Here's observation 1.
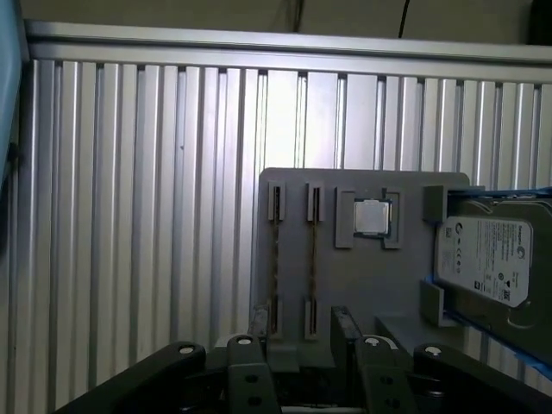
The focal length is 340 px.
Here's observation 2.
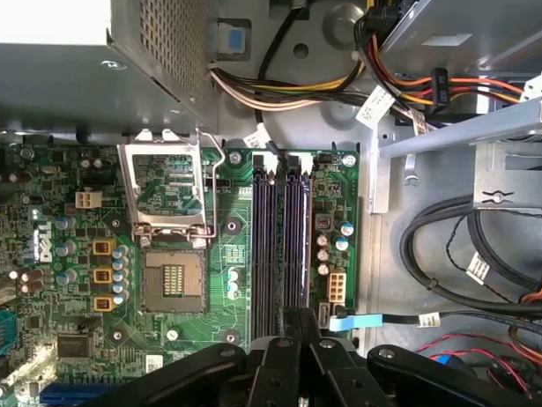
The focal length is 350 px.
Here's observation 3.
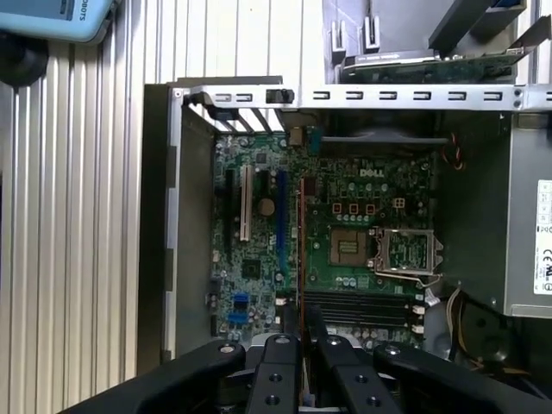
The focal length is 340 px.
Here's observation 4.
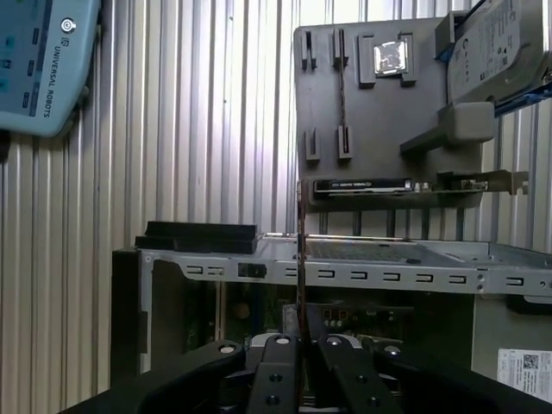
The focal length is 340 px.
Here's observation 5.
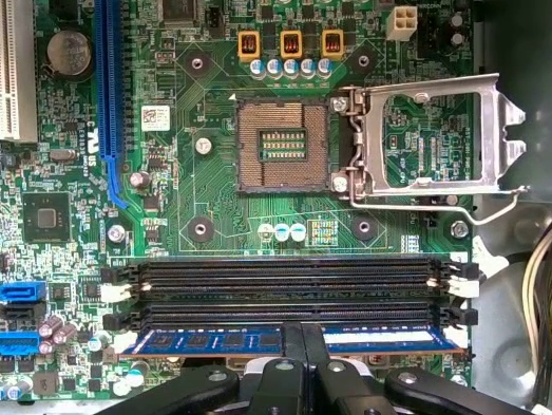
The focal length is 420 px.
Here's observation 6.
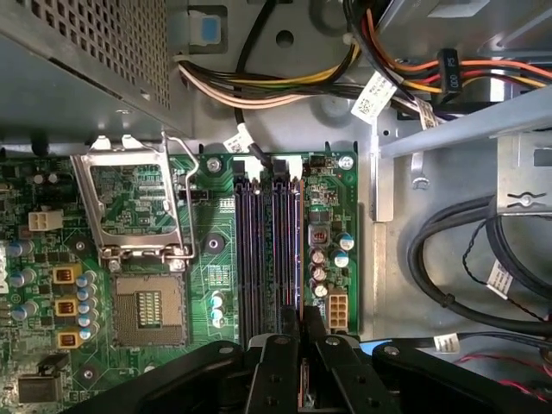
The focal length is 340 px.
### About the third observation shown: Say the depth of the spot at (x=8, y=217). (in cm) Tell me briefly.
45.9 cm, roughly.

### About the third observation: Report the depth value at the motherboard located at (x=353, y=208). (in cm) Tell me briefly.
37.7 cm.

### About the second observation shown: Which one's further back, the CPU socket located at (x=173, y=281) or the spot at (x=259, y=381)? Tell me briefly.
Farther: the CPU socket located at (x=173, y=281)

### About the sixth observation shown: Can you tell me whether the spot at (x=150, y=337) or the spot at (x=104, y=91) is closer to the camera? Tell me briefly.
The spot at (x=104, y=91).

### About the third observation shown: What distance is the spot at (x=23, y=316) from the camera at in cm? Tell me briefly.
About 45.7 cm.

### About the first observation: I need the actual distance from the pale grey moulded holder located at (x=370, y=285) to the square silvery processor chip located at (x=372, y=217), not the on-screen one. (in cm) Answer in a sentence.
I get 6.7 cm.

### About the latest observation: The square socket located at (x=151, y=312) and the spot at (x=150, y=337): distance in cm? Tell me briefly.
About 1.5 cm apart.

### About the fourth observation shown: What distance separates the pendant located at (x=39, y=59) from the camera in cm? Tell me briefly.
Roughly 37.8 cm from the viewpoint.

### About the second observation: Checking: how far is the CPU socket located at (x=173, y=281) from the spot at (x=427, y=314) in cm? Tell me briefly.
About 16.8 cm, straight-line.

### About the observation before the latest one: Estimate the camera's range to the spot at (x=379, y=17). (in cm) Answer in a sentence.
The camera is 18.7 cm from the spot at (x=379, y=17).

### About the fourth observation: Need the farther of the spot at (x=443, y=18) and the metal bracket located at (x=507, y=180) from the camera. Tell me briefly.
The spot at (x=443, y=18).

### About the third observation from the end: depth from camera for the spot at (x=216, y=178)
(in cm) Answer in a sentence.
It's roughly 40.3 cm from the lens.

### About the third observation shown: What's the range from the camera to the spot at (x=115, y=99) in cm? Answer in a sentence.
The spot at (x=115, y=99) sits about 43.0 cm away.

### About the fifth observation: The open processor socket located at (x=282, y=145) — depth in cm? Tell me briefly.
Roughly 18.9 cm from the viewpoint.

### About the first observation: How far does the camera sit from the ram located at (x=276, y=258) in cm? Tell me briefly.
Estimated at 32.8 cm.

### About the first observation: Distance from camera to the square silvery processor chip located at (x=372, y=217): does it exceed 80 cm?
no

